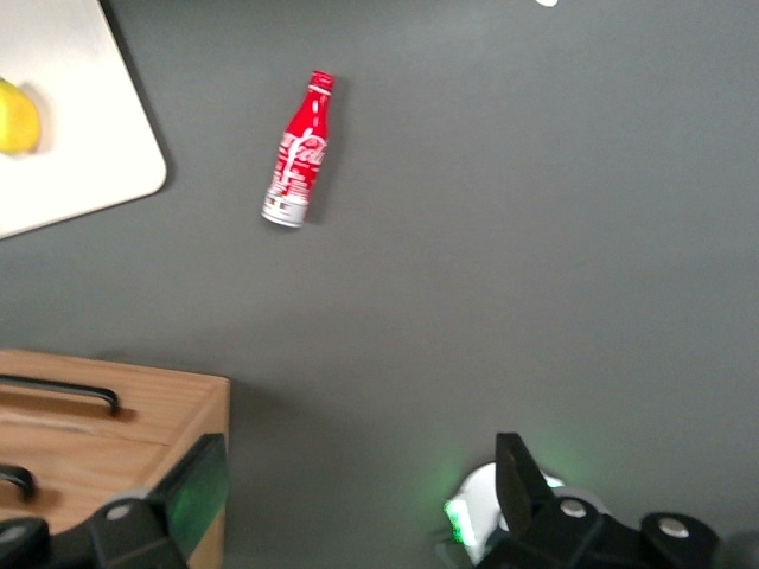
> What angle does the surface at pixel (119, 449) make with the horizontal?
89°
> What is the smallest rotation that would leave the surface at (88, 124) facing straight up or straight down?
1°
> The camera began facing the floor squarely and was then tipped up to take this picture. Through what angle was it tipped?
17°
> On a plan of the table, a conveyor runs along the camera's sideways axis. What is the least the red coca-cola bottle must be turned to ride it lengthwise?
70°
